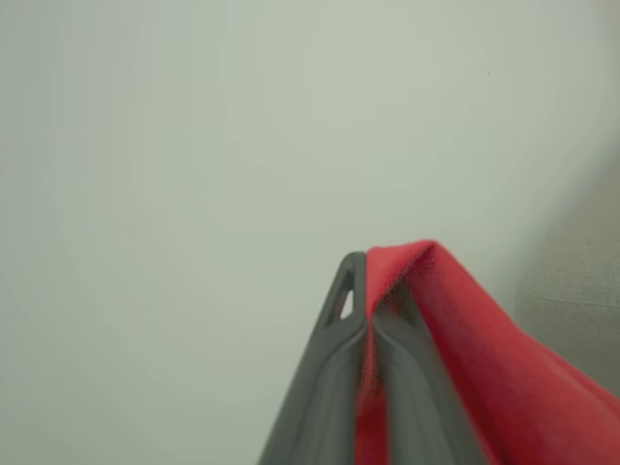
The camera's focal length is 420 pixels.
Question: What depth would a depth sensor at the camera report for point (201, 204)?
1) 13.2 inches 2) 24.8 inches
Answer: 2

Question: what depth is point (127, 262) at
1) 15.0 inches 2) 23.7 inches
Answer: 2

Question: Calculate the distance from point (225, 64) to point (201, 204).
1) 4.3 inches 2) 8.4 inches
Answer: 2

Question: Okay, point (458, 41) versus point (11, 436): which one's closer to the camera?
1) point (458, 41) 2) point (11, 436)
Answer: 2

